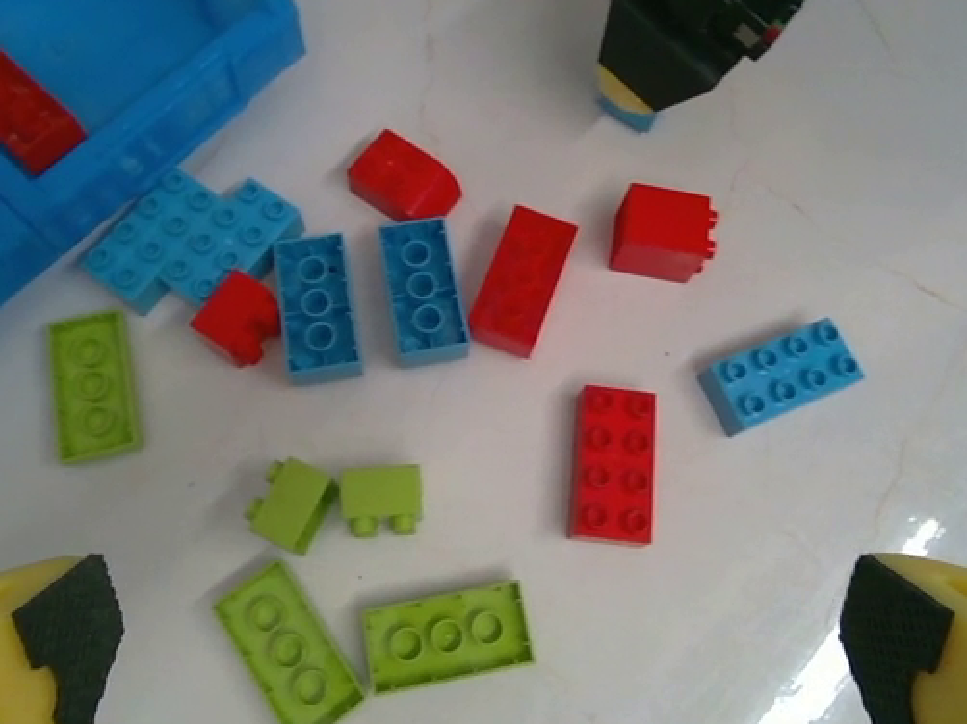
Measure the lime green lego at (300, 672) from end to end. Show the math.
Physical size ≈ 6.2 cm
Opposite edges: (245, 584), (332, 723)
Size in pixels = √((332 - 245)² + (723 - 584)²) = 164 px
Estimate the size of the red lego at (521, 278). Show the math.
Physical size ≈ 6.6 cm
Opposite edges: (495, 347), (545, 216)
Size in pixels = √((545 - 495)² + (347 - 216)²) = 140 px
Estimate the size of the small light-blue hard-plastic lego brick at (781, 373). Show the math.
Physical size ≈ 6.6 cm
Opposite edges: (713, 403), (846, 347)
Size in pixels = √((846 - 713)² + (403 - 347)²) = 144 px
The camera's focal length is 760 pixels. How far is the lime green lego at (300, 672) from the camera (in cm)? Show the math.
Distance = focal length × physical size / size in pixels = 760 × 6.2 / 164 = 28.7 cm
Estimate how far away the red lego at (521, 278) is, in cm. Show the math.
Distance = focal length × physical size / size in pixels = 760 × 6.6 / 140 = 35.8 cm
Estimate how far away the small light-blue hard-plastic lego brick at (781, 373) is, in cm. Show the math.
Distance = focal length × physical size / size in pixels = 760 × 6.6 / 144 = 34.8 cm
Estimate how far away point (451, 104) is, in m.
0.401
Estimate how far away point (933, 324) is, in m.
0.366
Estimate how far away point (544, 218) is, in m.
0.351
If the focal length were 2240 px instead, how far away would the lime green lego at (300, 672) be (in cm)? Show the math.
Distance = focal length × physical size / size in pixels = 2240 × 6.2 / 164 = 84.7 cm
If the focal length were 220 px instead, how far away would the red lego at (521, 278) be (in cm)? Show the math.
Distance = focal length × physical size / size in pixels = 220 × 6.6 / 140 = 10.4 cm
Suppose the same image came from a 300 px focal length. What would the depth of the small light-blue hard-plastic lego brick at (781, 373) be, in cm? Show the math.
Distance = focal length × physical size / size in pixels = 300 × 6.6 / 144 = 13.8 cm
